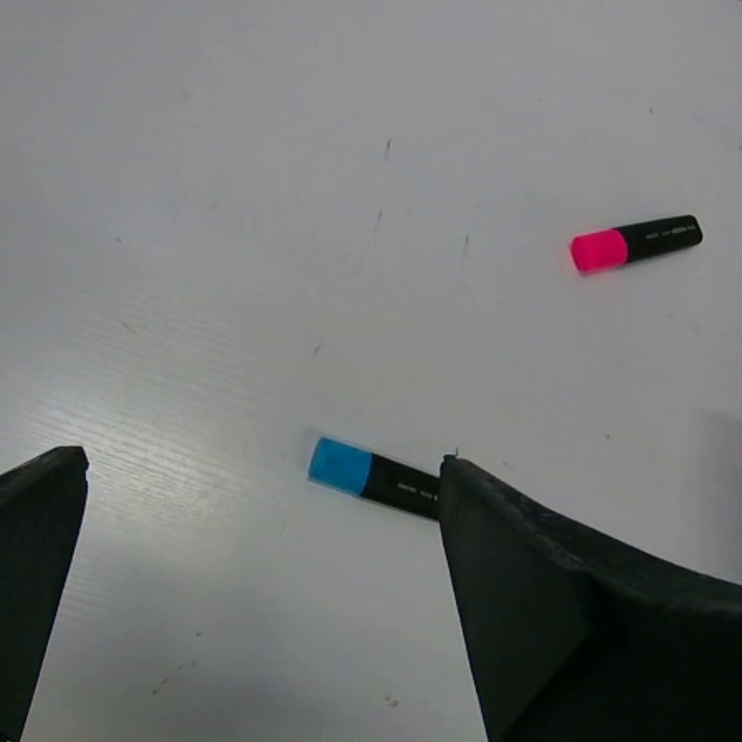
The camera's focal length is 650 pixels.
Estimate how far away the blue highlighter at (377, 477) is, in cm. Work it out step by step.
Actual span ≈ 2.5 cm
Endpoints: (370, 499), (384, 458)
Span in the image = √((384 − 370)² + (499 − 458)²) = 43 px
Distance = focal length × actual span ÷ span in the image = 650 × 2.5 ÷ 43 = 37.8 cm
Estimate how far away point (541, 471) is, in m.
0.418
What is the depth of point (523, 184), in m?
0.462
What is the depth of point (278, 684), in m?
0.362
